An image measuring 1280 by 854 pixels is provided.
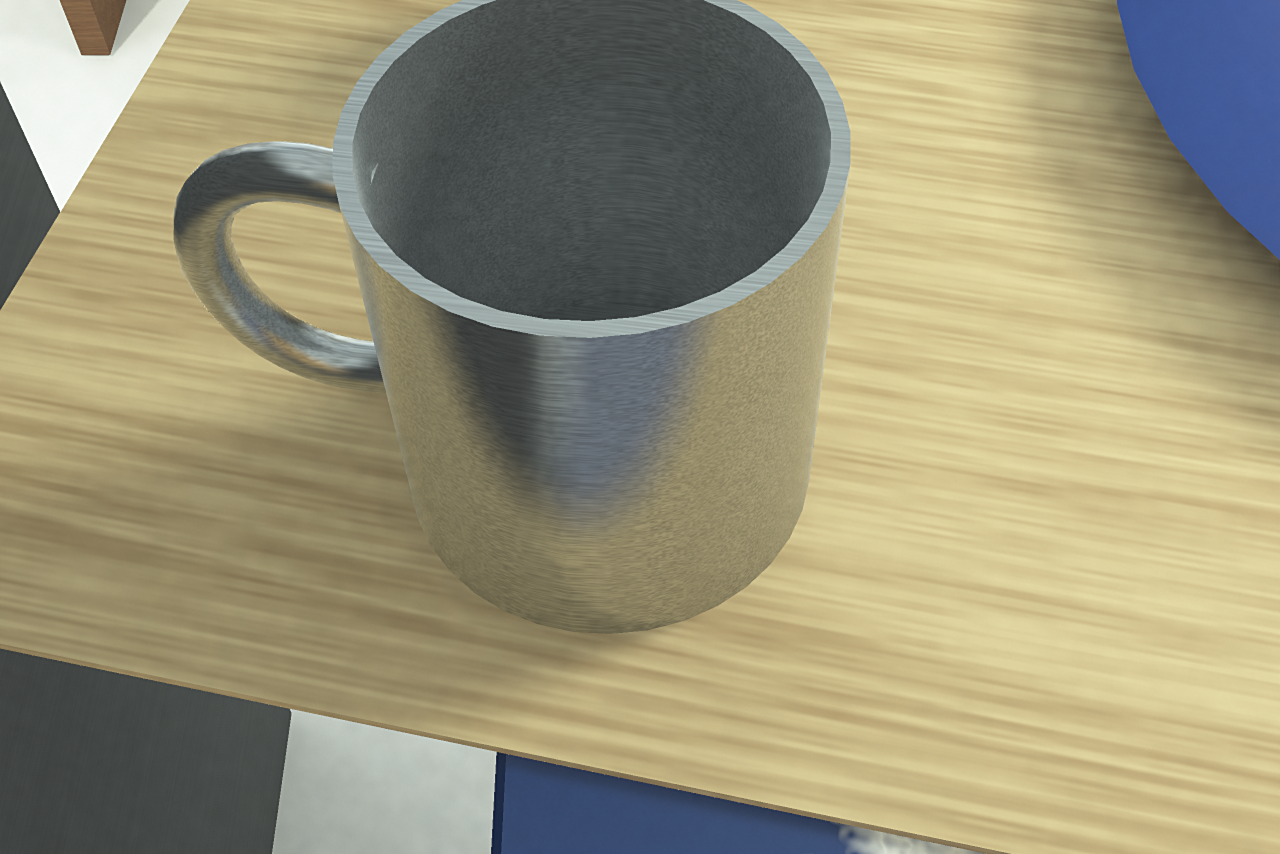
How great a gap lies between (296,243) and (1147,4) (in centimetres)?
20.4

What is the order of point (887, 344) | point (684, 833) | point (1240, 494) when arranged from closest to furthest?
point (684, 833)
point (1240, 494)
point (887, 344)

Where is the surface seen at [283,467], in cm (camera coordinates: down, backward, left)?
(0.8, -30.5, 7.1)

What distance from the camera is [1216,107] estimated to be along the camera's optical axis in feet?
1.118

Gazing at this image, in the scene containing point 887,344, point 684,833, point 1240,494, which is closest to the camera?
point 684,833

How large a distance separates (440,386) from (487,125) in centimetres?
6.3

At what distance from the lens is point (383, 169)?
25.4cm

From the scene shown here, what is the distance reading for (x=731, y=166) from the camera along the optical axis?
0.917 feet

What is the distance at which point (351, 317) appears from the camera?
32.7 centimetres

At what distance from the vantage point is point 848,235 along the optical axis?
1.111ft

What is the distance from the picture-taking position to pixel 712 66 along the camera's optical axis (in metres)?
0.264

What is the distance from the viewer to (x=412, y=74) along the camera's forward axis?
0.828 feet

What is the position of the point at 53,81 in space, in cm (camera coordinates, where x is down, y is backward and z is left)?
(-38.4, -170.8, 65.2)

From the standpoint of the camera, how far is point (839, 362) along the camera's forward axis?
0.318 metres

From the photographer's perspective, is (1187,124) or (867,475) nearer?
(867,475)

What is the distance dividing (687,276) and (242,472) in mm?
97

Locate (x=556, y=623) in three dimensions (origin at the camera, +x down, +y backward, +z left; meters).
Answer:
(0.036, -0.281, 0.015)

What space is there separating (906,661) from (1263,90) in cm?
16.6

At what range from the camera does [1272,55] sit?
356mm

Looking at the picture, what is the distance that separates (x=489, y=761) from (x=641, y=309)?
37.73 inches

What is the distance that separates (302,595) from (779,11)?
19.2cm

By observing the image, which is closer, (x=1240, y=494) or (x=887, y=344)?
(x=1240, y=494)
